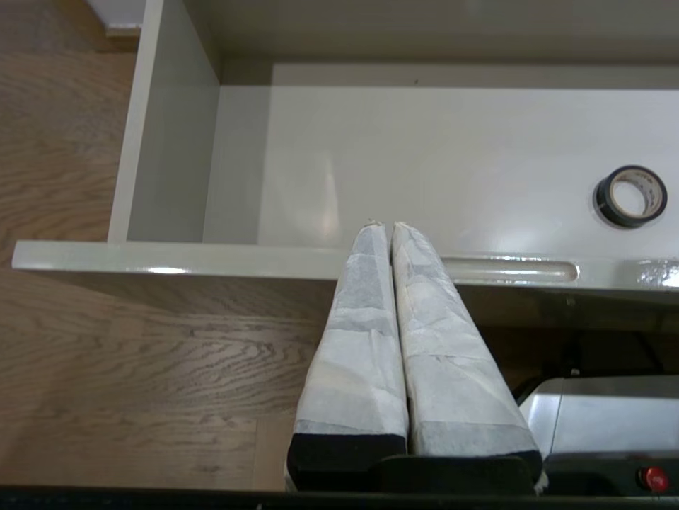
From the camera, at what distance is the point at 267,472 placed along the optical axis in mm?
768

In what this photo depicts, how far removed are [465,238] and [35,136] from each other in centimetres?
96.9

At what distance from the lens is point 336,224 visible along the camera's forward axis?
0.48 metres

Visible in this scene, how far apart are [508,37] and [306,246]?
0.30m

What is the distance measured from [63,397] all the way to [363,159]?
721 millimetres

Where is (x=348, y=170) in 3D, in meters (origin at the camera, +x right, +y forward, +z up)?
(0.010, 0.491, 0.090)

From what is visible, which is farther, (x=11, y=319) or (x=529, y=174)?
(x=11, y=319)

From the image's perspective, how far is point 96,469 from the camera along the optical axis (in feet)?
2.59

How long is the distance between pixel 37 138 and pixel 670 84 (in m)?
1.12

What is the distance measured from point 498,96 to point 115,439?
2.657 feet

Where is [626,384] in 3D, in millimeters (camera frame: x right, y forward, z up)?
(369, 575, -166)

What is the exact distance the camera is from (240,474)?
0.77 m

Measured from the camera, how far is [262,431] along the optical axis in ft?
2.58

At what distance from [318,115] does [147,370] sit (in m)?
0.58

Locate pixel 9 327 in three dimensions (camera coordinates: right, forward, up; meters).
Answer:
(-0.631, 0.880, -0.139)

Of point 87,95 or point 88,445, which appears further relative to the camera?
point 87,95

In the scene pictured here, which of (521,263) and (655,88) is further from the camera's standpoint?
(655,88)

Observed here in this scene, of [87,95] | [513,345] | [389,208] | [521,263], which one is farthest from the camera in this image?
[87,95]

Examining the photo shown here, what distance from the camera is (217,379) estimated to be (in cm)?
81.4

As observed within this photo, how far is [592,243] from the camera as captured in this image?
1.495 ft

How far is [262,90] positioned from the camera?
52.2cm

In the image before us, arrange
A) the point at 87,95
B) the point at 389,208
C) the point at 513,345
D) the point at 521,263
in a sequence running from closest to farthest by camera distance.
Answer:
the point at 521,263 < the point at 389,208 < the point at 513,345 < the point at 87,95

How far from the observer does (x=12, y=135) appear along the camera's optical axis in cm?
99.5
